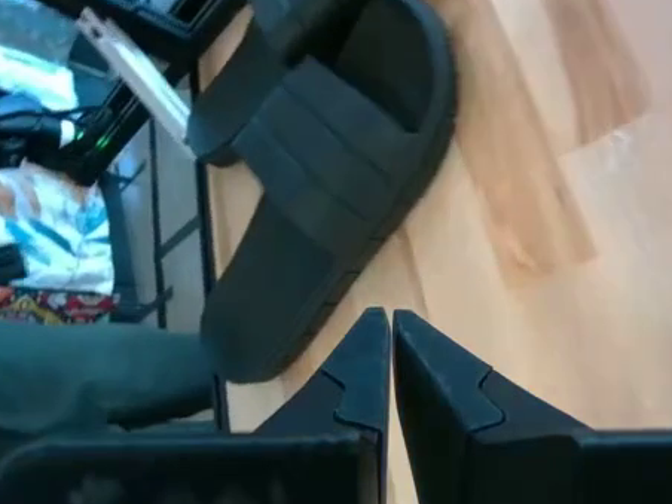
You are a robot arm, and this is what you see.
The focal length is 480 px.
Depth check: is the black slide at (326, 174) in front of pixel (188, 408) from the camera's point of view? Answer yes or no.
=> yes
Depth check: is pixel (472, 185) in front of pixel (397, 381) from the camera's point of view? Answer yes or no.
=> no
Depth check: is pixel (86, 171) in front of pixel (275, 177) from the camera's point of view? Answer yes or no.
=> no
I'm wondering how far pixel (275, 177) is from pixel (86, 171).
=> 492mm
